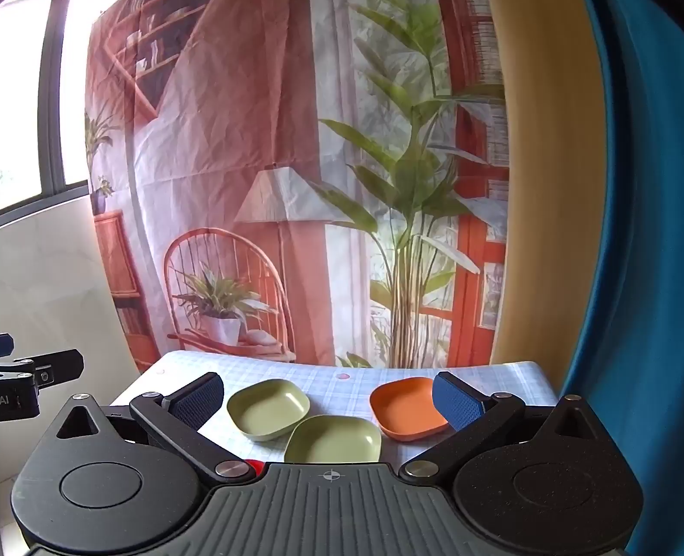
The z-distance from the camera to the point at 99,164 is 80.8 centimetres.
Of the point at 477,330 and the orange bowl near 408,407, the camera is farther from the point at 477,330.
The difference in camera distance, the point at 204,278 minus the point at 508,336, is 16.6 centimetres.
The distance from the camera to the point at 122,370 is 112.8 centimetres.
